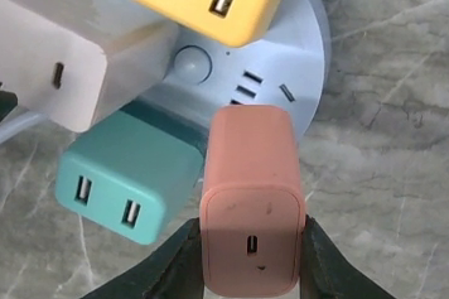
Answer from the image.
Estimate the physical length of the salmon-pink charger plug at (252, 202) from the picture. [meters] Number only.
0.058

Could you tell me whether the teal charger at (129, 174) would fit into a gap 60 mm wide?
Yep.

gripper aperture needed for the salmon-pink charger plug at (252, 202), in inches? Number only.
1.0

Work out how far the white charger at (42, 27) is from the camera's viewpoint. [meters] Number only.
0.133

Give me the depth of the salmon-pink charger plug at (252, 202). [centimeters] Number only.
12.6

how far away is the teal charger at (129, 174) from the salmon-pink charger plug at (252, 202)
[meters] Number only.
0.056

